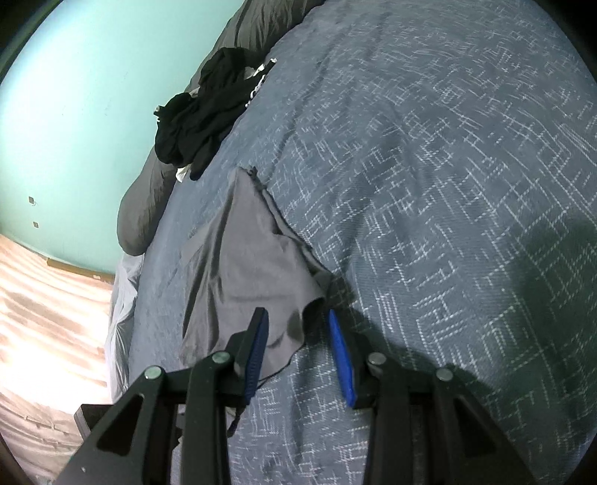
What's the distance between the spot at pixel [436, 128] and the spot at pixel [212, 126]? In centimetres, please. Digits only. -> 55.5
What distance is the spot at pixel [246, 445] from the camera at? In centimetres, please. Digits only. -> 13.5
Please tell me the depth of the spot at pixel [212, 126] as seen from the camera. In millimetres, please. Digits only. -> 490
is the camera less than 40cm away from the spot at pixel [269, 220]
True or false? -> true
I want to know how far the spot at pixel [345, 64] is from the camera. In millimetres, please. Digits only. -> 188
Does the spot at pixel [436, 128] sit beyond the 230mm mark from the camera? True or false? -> false
